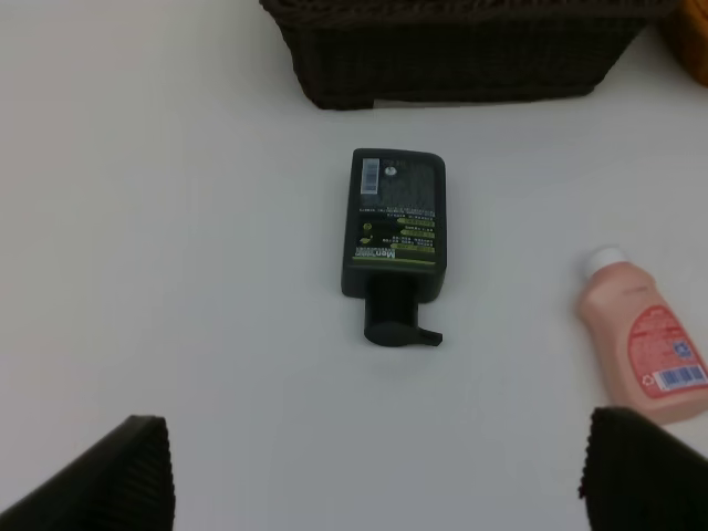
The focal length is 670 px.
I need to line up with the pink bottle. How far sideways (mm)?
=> right 161
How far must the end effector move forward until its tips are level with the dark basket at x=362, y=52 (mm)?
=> 390
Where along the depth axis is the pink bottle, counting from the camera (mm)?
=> 373
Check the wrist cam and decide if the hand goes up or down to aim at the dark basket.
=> up
